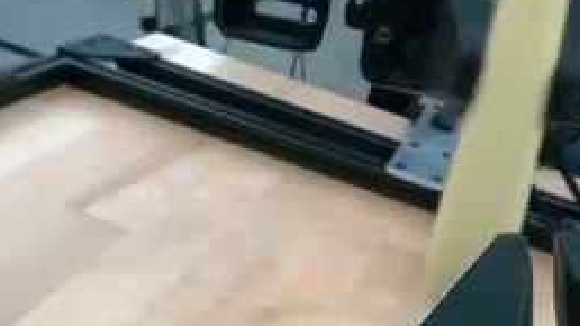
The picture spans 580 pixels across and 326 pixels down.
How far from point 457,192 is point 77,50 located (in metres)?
0.558

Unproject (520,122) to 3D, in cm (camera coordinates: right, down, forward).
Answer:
(4.9, -0.9, 15.1)

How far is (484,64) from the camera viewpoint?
0.503 feet

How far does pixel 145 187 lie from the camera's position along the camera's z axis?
1.733 ft

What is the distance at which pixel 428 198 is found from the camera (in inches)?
22.12

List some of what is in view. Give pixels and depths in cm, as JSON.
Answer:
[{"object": "cream utensil handle", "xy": [506, 75], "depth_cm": 14.9}]

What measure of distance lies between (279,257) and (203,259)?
1.85 inches

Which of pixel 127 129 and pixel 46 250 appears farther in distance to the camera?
pixel 127 129

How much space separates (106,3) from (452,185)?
3262 millimetres

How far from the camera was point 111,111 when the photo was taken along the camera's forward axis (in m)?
0.619

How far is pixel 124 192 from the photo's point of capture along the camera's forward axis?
518mm

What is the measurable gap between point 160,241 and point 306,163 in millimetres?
156

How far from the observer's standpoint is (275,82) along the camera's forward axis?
0.724m

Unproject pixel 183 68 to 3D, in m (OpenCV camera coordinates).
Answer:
(-0.091, -0.085, 0.690)

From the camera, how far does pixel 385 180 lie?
22.53 inches

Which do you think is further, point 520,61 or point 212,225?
point 212,225

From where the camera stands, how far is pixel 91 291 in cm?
42.6

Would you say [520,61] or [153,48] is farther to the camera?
[153,48]
